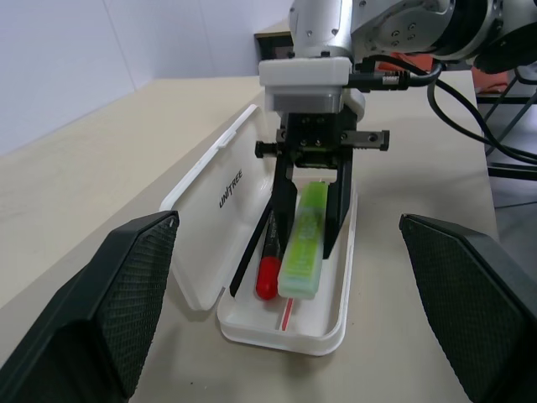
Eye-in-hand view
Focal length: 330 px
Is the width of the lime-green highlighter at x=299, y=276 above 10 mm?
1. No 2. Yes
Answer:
2. Yes
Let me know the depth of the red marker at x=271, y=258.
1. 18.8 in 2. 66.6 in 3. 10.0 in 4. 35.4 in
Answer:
3. 10.0 in
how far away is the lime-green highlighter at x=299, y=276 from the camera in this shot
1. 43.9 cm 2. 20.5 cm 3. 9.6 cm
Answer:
2. 20.5 cm
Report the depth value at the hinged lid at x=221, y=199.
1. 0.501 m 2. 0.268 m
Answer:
2. 0.268 m
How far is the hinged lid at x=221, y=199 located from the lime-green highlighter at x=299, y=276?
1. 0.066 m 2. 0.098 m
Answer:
2. 0.098 m
